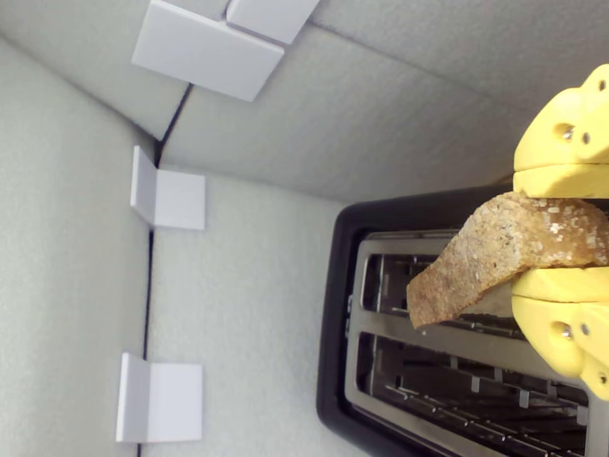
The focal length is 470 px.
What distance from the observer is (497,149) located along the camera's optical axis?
60.5 centimetres

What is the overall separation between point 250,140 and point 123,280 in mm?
213

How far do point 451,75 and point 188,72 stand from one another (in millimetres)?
256

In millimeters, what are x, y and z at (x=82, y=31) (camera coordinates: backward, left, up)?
(-380, 183, 163)

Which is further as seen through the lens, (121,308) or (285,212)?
(285,212)

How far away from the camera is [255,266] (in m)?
0.566

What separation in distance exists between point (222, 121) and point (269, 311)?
0.224 metres

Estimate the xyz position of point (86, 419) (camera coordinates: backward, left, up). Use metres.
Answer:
(-0.359, 0.172, -0.152)

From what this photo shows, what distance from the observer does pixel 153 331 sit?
18.87 inches

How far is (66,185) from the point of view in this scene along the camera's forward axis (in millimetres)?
394

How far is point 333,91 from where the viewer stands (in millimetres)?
486

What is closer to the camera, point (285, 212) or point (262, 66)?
point (262, 66)

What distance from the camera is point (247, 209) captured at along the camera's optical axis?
1.937 feet

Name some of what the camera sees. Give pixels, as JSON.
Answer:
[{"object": "bread", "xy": [507, 257]}]

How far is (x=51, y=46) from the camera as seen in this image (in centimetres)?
38.7

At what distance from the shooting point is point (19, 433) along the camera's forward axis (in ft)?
0.978

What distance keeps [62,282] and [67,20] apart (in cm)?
21.2
